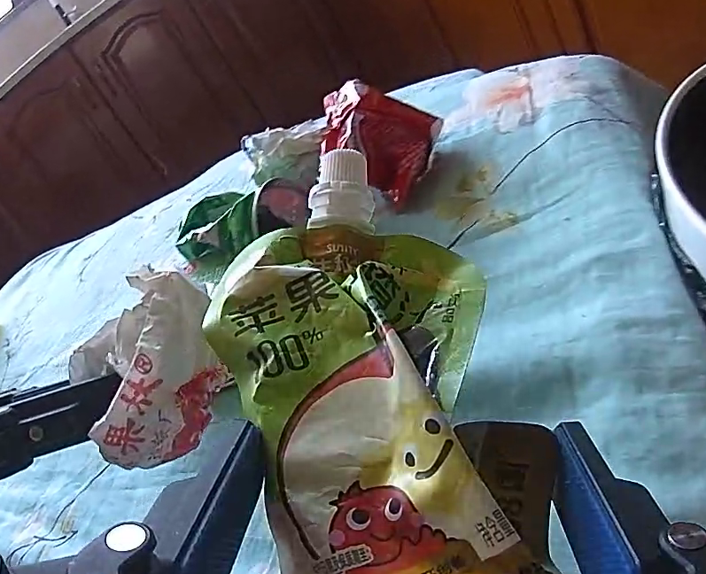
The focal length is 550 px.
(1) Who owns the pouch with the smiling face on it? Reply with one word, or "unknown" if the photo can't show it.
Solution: Unknown
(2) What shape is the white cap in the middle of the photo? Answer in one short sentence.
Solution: The cap is a short cylinder with ridged sides.
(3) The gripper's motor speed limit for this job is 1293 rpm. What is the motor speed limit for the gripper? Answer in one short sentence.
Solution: The gripper's motor speed limit is 1293 rpm.
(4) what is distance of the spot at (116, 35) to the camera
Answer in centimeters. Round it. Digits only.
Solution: 131
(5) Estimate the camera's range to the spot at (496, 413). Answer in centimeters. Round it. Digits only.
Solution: 18
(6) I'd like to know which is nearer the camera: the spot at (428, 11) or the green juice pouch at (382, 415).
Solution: green juice pouch at (382, 415)
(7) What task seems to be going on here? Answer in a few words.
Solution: Picking up empty packaging
